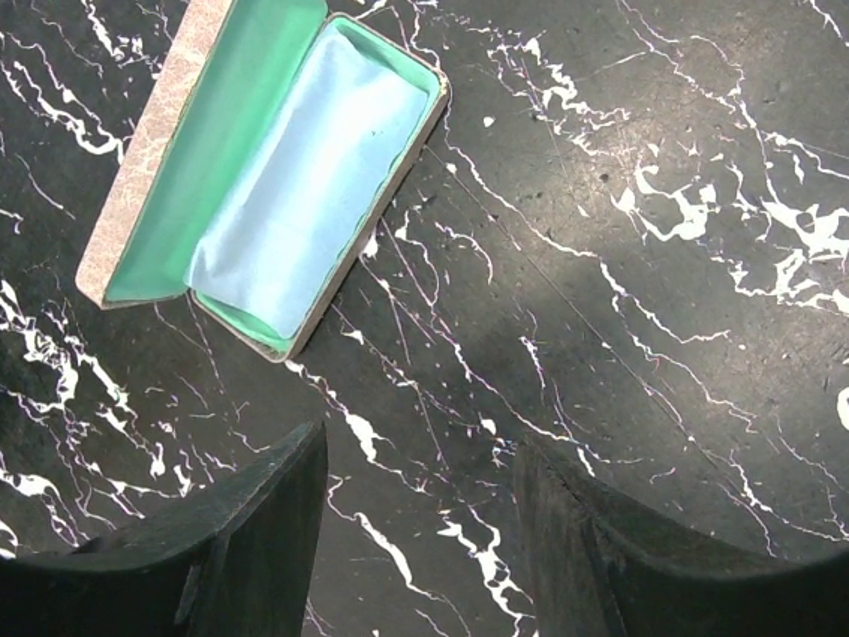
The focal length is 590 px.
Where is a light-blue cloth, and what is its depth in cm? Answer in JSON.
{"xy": [276, 239], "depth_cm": 29.7}
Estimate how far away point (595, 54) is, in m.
0.26
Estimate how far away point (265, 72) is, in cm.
25.4
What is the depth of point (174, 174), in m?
0.24
